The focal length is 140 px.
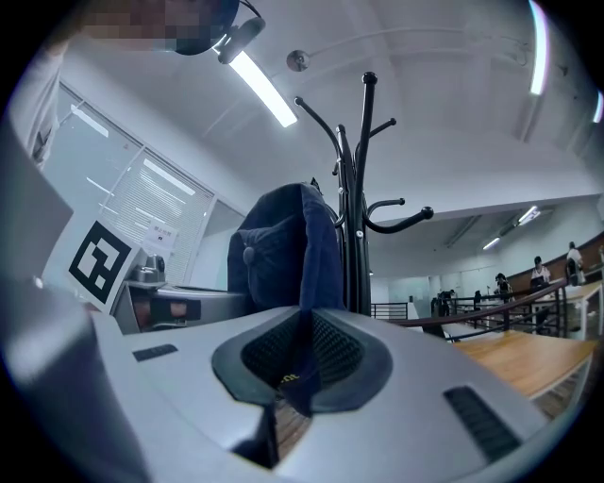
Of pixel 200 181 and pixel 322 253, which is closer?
pixel 322 253

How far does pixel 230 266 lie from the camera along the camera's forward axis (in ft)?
0.498

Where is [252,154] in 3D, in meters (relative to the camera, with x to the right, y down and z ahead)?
(-0.866, -1.368, 2.030)

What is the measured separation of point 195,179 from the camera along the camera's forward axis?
1.427 meters

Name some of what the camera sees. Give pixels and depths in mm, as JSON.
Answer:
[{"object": "cap", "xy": [280, 252], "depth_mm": 129}]

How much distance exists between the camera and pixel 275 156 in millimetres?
2102

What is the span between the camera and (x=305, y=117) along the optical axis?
156.6 cm

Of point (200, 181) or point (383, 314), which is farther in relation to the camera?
point (383, 314)

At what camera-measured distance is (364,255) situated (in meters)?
0.216

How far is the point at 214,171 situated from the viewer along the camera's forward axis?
1670mm

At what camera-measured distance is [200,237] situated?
1.463 m

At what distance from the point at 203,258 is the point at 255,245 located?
211.5cm

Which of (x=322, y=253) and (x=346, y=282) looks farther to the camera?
(x=346, y=282)

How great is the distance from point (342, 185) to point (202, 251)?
2095 millimetres

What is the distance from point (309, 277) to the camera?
0.108 metres

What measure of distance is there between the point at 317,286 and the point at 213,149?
2430 mm

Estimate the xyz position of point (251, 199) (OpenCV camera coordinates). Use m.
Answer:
(-0.904, -0.651, 2.233)

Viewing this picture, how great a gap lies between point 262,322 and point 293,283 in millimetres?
55
